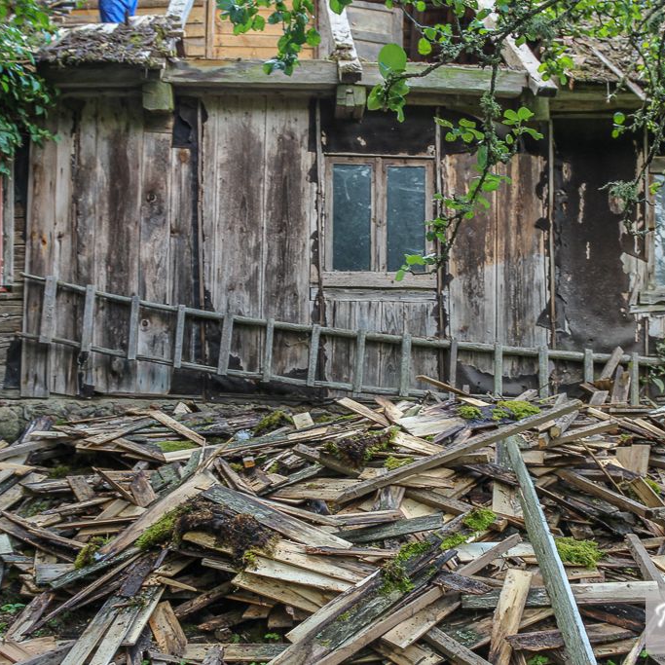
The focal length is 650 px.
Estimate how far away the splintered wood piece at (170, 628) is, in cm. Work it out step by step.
Edge pixels: (158, 603), (182, 656)
Real size ≈ 29.1 cm
Size in pixels = sqrt((182 - 158)^2 + (656 - 603)^2) = 58 px
Distance from the camera = focal length * real size / size in pixels = 650 * 29.1 / 58 = 326.1 cm
